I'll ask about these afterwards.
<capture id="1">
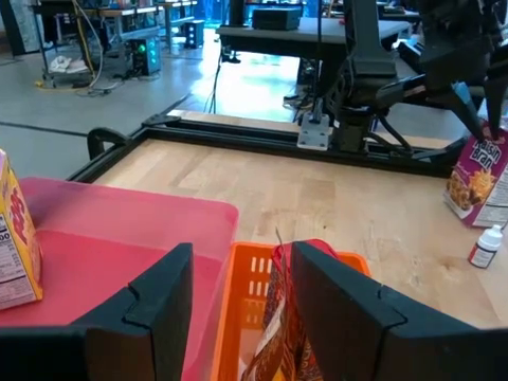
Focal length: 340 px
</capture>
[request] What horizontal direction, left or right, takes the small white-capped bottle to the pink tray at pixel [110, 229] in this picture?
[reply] Left
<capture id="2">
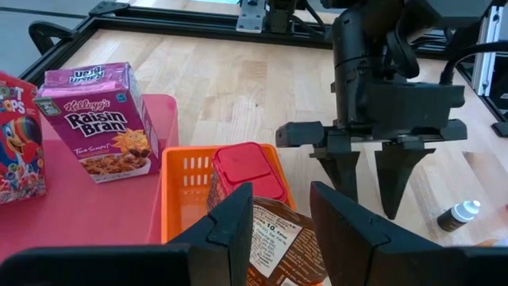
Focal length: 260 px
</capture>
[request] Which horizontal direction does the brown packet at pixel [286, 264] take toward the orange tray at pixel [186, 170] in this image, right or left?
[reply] Left
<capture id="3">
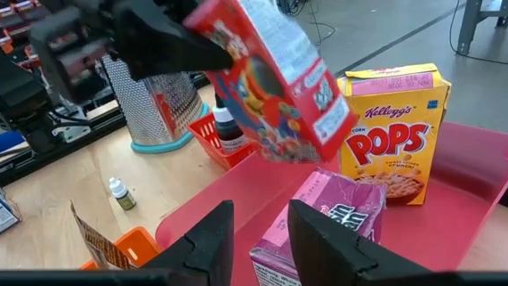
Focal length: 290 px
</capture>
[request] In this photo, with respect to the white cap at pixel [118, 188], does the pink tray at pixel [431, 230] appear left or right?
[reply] Right
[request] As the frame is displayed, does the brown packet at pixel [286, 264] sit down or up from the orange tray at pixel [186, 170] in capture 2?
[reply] Down
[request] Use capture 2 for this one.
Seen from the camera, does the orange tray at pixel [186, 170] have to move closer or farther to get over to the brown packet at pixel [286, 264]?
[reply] Closer
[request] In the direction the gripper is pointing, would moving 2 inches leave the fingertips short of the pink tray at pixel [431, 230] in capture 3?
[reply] Yes
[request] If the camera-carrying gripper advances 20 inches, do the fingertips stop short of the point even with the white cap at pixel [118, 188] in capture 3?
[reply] No
